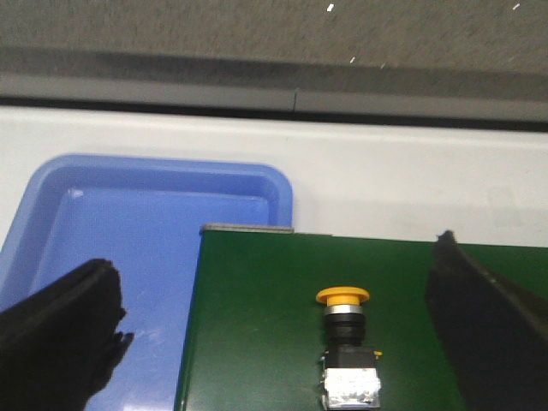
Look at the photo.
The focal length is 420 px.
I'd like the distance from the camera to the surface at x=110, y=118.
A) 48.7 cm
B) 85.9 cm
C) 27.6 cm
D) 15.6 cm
A
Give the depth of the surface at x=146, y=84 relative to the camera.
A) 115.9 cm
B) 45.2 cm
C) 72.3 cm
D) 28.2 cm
B
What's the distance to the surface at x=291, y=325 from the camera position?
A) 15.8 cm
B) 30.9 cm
B
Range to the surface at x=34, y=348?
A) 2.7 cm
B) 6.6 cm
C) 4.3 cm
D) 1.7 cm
B
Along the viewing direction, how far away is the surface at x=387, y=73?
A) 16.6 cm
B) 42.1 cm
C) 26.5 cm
B
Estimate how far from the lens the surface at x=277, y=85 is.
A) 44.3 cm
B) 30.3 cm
A
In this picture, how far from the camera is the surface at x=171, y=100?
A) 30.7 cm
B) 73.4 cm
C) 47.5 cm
C
